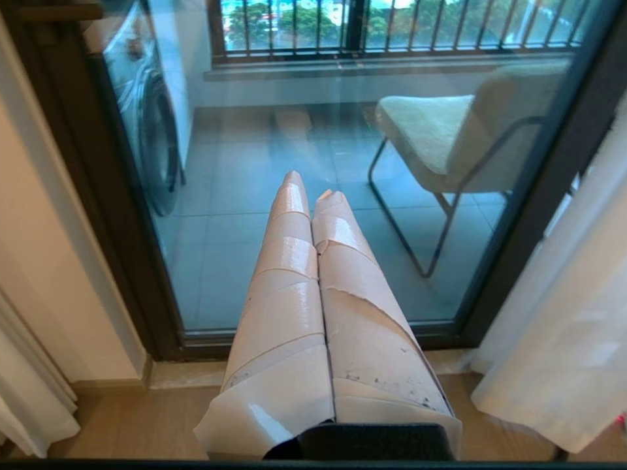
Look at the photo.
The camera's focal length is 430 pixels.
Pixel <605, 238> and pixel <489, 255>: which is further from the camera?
pixel <489, 255>
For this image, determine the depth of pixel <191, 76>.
0.740 m
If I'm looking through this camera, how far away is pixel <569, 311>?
0.919 m
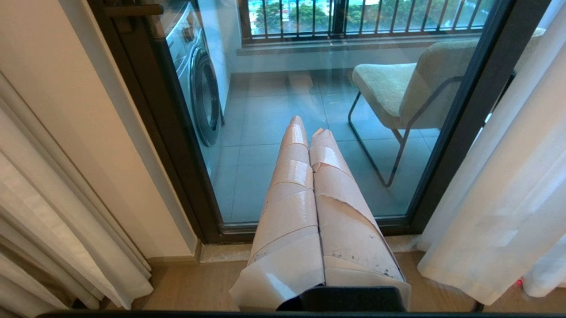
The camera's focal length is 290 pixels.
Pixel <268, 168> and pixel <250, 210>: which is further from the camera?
pixel <250, 210>
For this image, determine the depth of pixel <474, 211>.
0.883 m
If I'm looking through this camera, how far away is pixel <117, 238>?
1.015 m
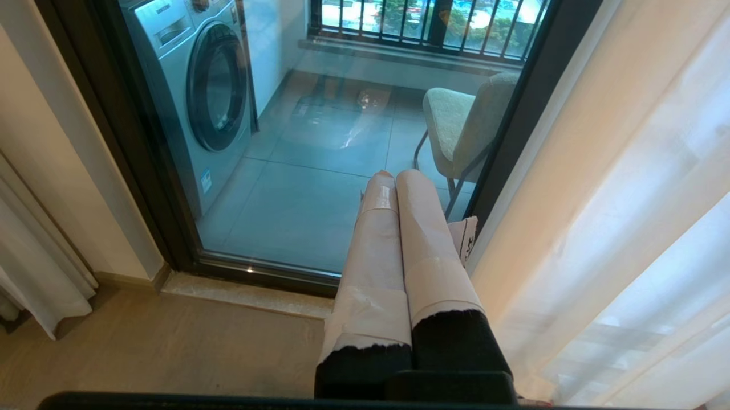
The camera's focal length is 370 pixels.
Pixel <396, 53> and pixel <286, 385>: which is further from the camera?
pixel <286, 385>
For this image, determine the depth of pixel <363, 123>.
0.849 m
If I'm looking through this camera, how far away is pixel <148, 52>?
0.798 m
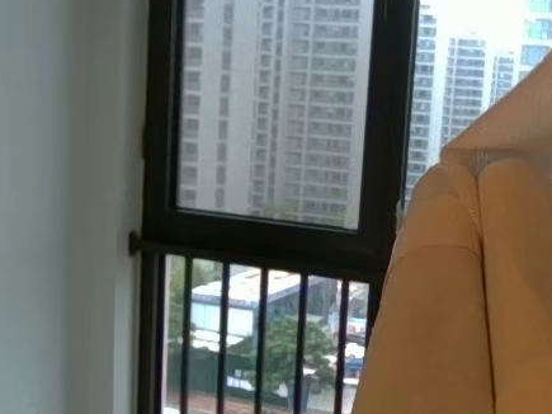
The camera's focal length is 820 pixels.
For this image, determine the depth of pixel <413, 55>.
2.117 m
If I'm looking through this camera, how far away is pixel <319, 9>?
2.190 m
